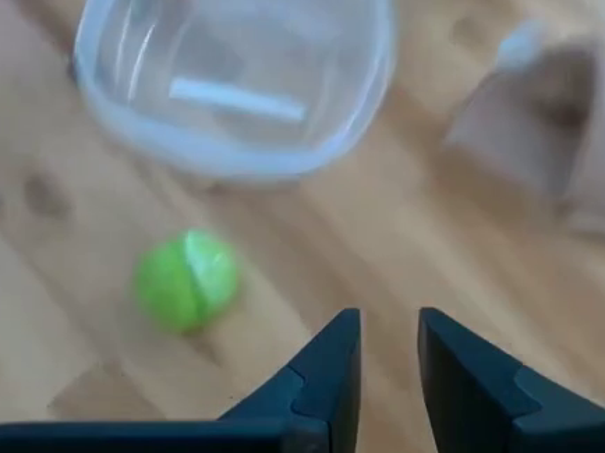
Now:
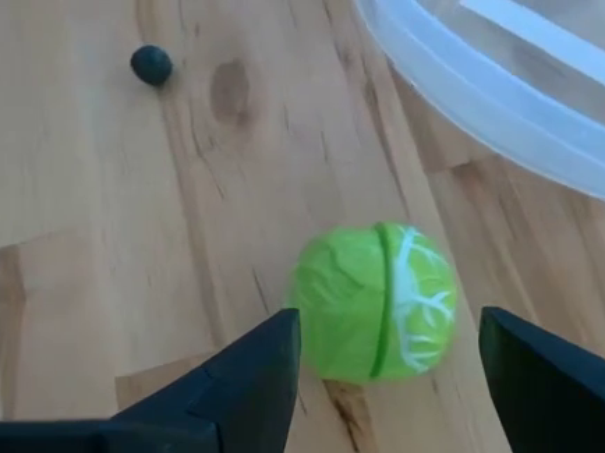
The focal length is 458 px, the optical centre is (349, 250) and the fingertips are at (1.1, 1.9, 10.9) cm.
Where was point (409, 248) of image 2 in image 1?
[191, 241]
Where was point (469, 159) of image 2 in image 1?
[214, 183]
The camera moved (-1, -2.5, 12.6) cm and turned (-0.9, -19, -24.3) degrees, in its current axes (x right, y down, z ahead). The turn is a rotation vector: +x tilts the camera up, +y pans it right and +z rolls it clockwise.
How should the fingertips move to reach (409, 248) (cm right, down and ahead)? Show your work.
Match in image 1: (191, 241)
Lens distortion: small
With the camera's turn undone = (191, 241) rotated by (0.9, 19, 24.3) degrees = (362, 205)
Disparity in x = 362 - 409 = -47 px
Pixels from centre = 362 - 349 = 13 px
Depth = (focal length × move right - pixels from centre × move ahead) / disparity = (458 × (-1) - 13 × 12.6) / (-47) = (-458 - 163.8) / (-47) = -621.8 / (-47) = 13.2 cm
Right of the camera = (x - centre x) × depth / focal length = (409 - 349) × 13.2 / 458 = 1.7 cm
Down from the camera = (y - centre y) × depth / focal length = (248 - 250) × 13.2 / 458 = -0.1 cm
Offset = (right, down, depth) - fingertips = (1.7, -0.1, 13.2) - (1.1, 1.9, 10.9) = (0.6, -2.0, 2.3) cm
Between the fingers? no
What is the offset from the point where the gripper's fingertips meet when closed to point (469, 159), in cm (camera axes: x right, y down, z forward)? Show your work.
Match in image 1: (214, 183)
Lens distortion: small
With the camera's turn undone = (214, 183) rotated by (0.9, 19, 24.3) degrees = (405, 161)
Disparity in x = 405 - 469 = -64 px
Pixels from centre = 405 - 349 = 56 px
Depth = (focal length × move right - pixels from centre × move ahead) / disparity = (458 × (-1) - 56 × 12.6) / (-64) = (-458 - 705.6) / (-64) = -1163.6 / (-64) = 18.2 cm
Right of the camera = (x - centre x) × depth / focal length = (469 - 349) × 18.2 / 458 = 4.8 cm
Down from the camera = (y - centre y) × depth / focal length = (159 - 250) × 18.2 / 458 = -3.6 cm
Offset = (right, down, depth) - fingertips = (4.8, -3.6, 18.2) - (1.1, 1.9, 10.9) = (3.7, -5.5, 7.3) cm
Between the fingers? no
